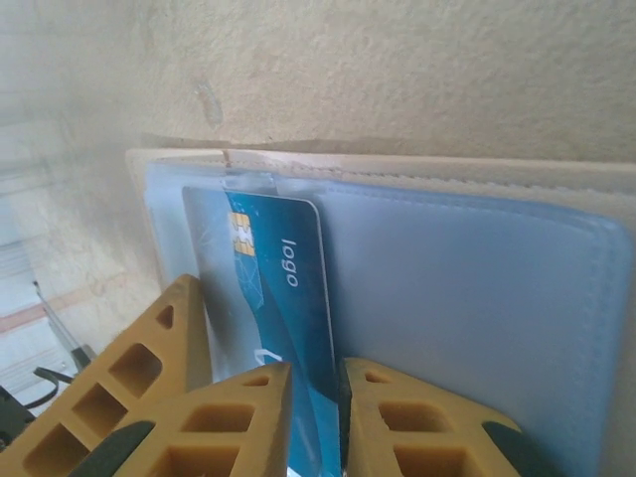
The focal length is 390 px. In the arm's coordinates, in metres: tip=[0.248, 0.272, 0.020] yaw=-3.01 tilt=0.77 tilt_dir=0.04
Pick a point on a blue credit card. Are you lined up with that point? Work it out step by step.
Blue credit card: at (283, 288)
Spot straight below the gripper: (322, 374)
Error right in the image ≈ -0.011 m
Error up in the image ≈ 0.020 m
Image right, in the arm's axes = (cos(yaw), sin(yaw)) = (cos(-3.01), sin(-3.01)) = (-0.991, -0.131)
Image up, in the arm's axes = (-sin(yaw), cos(yaw)) = (0.131, -0.991)
Move = error right * image right + error up * image up = -0.011 * (-0.991, -0.131) + 0.020 * (0.131, -0.991) = (0.014, -0.018) m
Target = tip + move = (0.248, 0.272) + (0.014, -0.018) = (0.262, 0.254) m
Distance to move = sqrt(0.014^2 + (-0.018)^2) = 0.023 m
Lined up (within 0.02 m)? 0.023 >= 0.02, so no
